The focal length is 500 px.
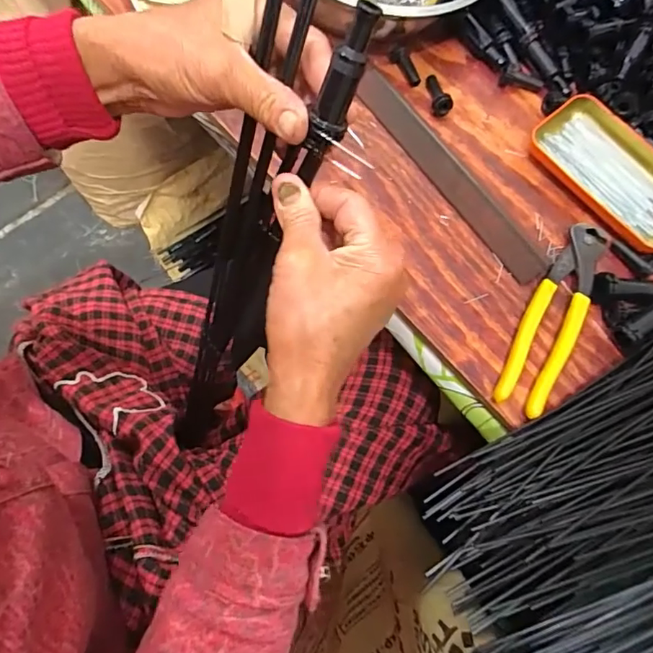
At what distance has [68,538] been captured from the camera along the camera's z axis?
0.933 feet

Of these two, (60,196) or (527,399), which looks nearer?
(527,399)

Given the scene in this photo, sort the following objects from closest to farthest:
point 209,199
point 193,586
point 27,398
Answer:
point 193,586
point 27,398
point 209,199

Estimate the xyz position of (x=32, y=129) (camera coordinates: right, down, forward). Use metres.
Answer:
(-0.173, -0.116, 0.294)

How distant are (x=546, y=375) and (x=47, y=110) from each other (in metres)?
0.38

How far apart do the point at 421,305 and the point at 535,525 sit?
387 millimetres

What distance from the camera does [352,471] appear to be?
450 millimetres

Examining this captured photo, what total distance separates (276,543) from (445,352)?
0.20m

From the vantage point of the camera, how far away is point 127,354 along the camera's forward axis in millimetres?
497

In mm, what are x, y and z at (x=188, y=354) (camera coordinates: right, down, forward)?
(-147, 30, 532)

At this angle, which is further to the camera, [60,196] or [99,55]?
[60,196]

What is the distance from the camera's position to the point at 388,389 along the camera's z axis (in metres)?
0.47

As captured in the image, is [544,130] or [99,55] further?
[544,130]

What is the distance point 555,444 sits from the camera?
641 mm

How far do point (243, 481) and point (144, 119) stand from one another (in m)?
0.92

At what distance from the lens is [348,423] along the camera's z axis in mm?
458

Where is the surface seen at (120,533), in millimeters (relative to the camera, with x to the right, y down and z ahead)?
(-161, 162, 389)

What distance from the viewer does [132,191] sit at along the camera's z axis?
1.18 metres

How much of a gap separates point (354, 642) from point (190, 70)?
775mm

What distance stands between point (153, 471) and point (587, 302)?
37.3cm

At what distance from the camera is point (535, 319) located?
0.39 metres

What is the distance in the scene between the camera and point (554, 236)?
1.377 feet

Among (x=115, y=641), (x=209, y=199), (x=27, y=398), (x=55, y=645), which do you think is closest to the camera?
(x=55, y=645)
